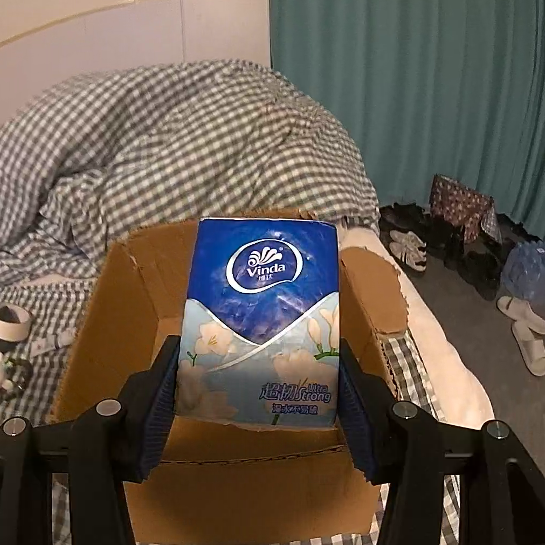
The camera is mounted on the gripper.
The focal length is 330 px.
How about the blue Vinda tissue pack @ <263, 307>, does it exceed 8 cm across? nope
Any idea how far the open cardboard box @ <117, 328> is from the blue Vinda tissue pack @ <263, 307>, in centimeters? 27.5 cm
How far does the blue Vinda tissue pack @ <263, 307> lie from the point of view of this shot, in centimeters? 10.6 cm
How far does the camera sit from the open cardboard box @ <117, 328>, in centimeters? 32.8 cm
